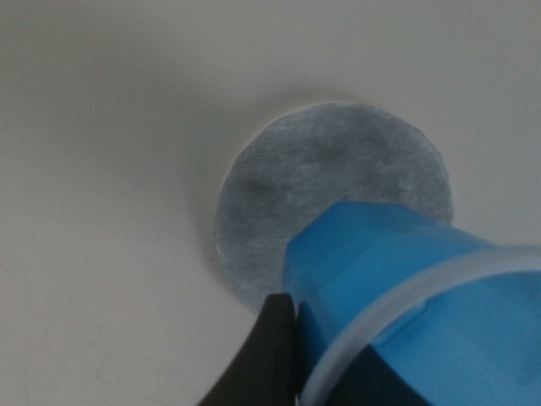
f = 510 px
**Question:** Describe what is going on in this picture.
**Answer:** A blue cup-like object with a pale rim is tilted close to the camera, with dark gripper parts at its edge. Behind it, a round grey disc lies on a plain pale surface. The picture is dim and a little blurry.

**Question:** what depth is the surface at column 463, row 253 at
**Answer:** 19.0 cm

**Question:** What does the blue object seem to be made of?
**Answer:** Smooth plastic, it seems

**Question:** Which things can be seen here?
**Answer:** A blue cup with a pale rim, a round grey mat, a plain pale surface and dark gripper parts are in view.

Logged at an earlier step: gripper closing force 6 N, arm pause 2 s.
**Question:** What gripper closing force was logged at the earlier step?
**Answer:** The logged gripper closing force was 6 N.

